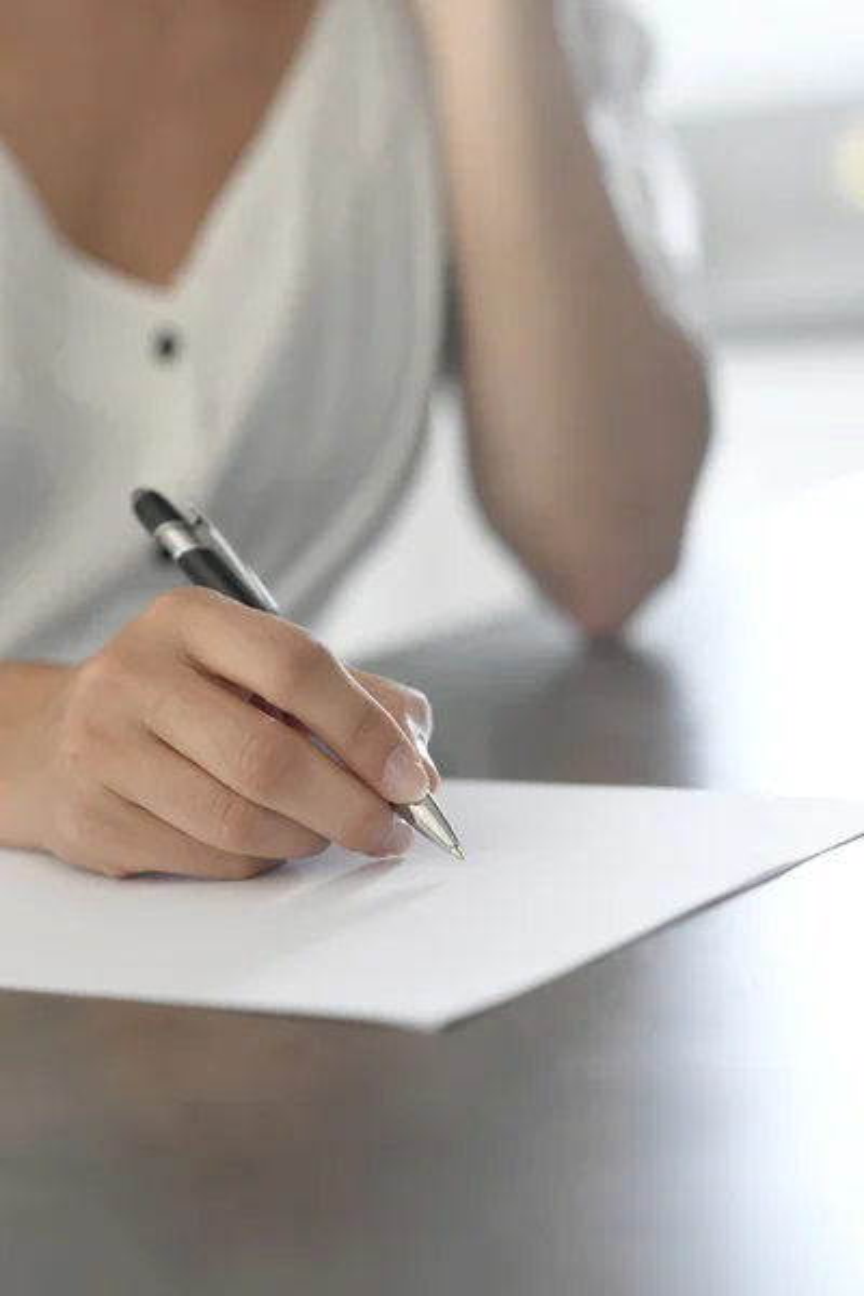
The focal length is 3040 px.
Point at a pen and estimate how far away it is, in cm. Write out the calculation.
Location: (249, 590)
Opposite edges: (145, 491), (461, 858)
Size in pixels = √((461 − 145)² + (858 − 491)²) = 484 px
Physical size ≈ 12.7 cm
Distance = focal length × physical size / size in pixels = 3040 × 12.7 / 484 = 79.8 cm
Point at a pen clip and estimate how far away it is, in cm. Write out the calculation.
Location: (230, 556)
Opposite edges: (186, 504), (279, 614)
Size in pixels = √((279 − 186)² + (614 − 504)²) = 144 px
Physical size ≈ 3.8 cm
Distance = focal length × physical size / size in pixels = 3040 × 3.8 / 144 = 80.2 cm
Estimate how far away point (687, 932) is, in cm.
65.5
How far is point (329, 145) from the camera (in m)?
1.193
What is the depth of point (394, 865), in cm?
72.0
